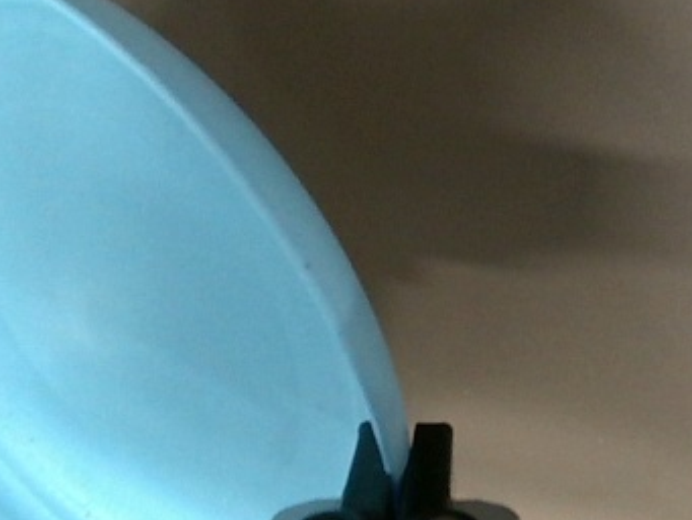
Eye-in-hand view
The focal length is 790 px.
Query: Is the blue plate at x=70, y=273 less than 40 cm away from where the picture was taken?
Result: Yep.
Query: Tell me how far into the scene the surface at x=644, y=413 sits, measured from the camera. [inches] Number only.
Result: 9.0
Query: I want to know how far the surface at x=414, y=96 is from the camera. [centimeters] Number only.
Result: 19.8
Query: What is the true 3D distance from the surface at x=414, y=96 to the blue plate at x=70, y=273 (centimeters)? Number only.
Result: 9.3
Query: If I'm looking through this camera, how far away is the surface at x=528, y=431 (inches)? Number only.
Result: 10.0
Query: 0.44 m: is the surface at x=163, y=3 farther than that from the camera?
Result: Nope.
